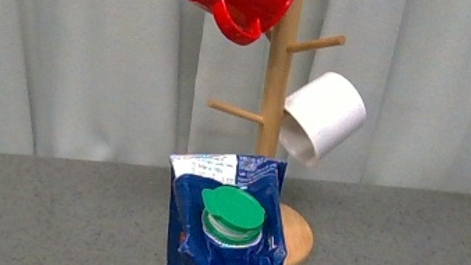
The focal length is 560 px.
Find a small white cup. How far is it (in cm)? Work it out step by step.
Location: (325, 110)
Endpoints: (283, 146), (353, 86)
Apparent size = √((353 − 283)² + (146 − 86)²) = 92 px
True size ≈ 9.0 cm
Distance = focal length × true size ÷ apparent size = 560 × 9.0 ÷ 92 = 54.8 cm
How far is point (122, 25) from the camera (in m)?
0.623
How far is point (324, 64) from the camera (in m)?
0.618
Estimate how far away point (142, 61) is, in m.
0.642
